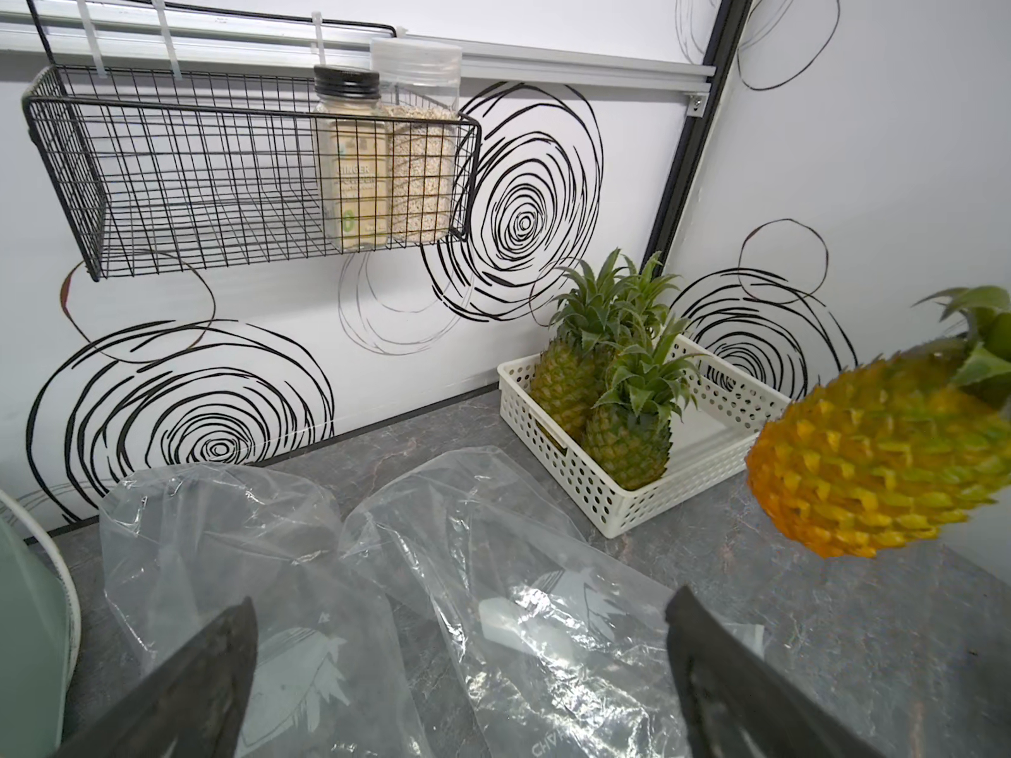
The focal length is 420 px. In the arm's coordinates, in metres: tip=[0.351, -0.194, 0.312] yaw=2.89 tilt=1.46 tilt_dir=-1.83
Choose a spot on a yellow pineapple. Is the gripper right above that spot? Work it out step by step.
Yellow pineapple: pixel (879, 466)
Spot straight below the gripper: below the image
Error right in the image ≈ 0.244 m
Error up in the image ≈ 0.125 m
Image right, in the arm's axes = (cos(yaw), sin(yaw)) = (cos(2.89), sin(2.89)) = (-0.969, 0.249)
Image up, in the arm's axes = (-sin(yaw), cos(yaw)) = (-0.249, -0.969)
Move = error right × image right + error up × image up = 0.244 × (-0.969, 0.249) + 0.125 × (-0.249, -0.969) = (-0.268, -0.060) m
New position = tip + move = (0.351, -0.194) + (-0.268, -0.060) = (0.083, -0.254) m
Distance to move = √((-0.268)² + (-0.060)²) = 0.275 m
Lined up (within 0.02 m)? 0.275 ≥ 0.02, so no
